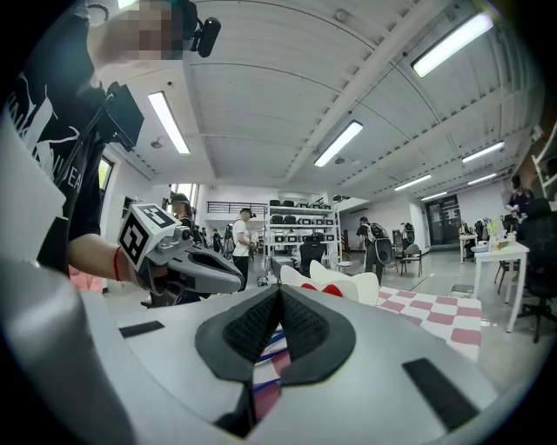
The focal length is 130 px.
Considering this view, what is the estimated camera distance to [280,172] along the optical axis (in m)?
3.534

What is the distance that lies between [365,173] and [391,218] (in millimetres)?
2803

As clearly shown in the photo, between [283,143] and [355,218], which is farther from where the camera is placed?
[355,218]

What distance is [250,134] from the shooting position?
6.911 feet

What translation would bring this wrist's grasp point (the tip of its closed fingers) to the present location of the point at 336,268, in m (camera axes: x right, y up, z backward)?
(1.621, -1.330, -3.361)

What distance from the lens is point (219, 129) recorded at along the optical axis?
191.4cm

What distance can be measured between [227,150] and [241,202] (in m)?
2.657

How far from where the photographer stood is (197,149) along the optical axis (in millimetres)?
2267

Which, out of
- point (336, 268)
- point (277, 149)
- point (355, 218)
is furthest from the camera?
point (355, 218)

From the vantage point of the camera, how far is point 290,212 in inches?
135.75

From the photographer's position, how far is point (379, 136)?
193.6cm

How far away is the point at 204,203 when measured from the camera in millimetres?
4815

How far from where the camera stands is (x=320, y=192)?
4.080m

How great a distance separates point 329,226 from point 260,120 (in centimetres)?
302.4

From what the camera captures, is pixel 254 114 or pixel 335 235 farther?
pixel 335 235

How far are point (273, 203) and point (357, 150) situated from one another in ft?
7.600

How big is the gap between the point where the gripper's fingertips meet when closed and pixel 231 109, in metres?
2.357

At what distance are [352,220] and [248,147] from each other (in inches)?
198.28

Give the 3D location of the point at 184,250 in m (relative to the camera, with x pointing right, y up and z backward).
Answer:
(-0.154, -0.048, -0.182)

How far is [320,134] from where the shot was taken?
192.4cm

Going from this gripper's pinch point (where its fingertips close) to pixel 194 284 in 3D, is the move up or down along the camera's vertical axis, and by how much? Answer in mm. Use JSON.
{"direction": "down", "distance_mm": 32}

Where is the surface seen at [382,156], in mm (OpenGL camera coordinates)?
(2500, 1583, -2533)

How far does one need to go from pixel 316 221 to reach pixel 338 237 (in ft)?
3.121

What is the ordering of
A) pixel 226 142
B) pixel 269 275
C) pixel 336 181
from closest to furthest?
pixel 226 142 < pixel 269 275 < pixel 336 181

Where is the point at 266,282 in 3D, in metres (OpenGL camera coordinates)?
(-0.295, -1.399, -2.781)

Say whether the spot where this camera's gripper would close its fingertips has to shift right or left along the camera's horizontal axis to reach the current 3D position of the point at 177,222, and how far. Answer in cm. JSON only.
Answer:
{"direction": "left", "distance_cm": 17.6}

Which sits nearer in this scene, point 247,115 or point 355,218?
point 247,115
